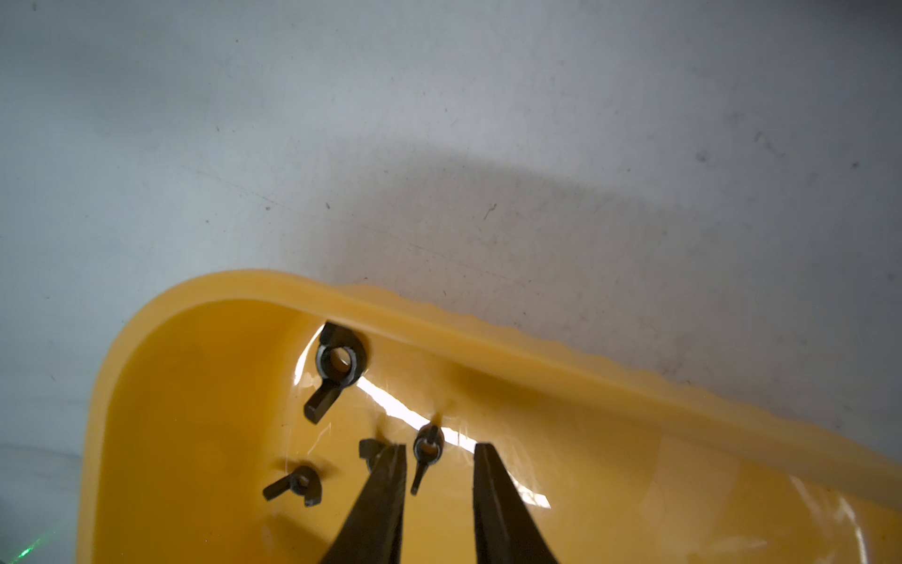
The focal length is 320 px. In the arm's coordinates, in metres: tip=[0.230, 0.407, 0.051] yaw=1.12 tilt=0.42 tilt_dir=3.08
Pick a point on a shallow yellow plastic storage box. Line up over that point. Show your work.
Shallow yellow plastic storage box: pixel (656, 473)
Where the gripper would land: (458, 412)
Gap right in the picture ≈ 0.073 m
Gap up in the picture ≈ -0.016 m
Picture right, in the arm's axes = (cos(yaw), sin(yaw)) = (cos(1.12), sin(1.12)) = (0.436, 0.900)
Picture up, in the arm's axes = (-sin(yaw), cos(yaw)) = (-0.900, 0.436)
Move = gap right × picture right + gap up × picture up = 0.073 × (0.436, 0.900) + (-0.016) × (-0.900, 0.436) = (0.046, 0.059) m
New position = tip + move = (0.230, 0.407) + (0.046, 0.059) = (0.276, 0.466) m
Distance to move = √(0.046² + 0.059²) = 0.075 m
Lined up already (within 0.02 m)? 0.075 ≥ 0.02, so no
